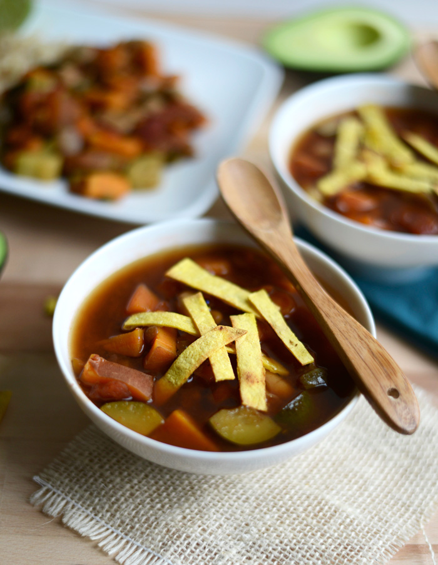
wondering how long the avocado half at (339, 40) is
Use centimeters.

around 11.0 cm

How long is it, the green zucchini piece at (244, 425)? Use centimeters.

I make the green zucchini piece at (244, 425) about 2.7 cm.

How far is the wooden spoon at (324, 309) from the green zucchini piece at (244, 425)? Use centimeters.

I get 5.8 cm.

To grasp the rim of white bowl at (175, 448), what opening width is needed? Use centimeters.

Around 11.6 cm across.

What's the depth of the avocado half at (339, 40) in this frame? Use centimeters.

The depth is 64.4 cm.

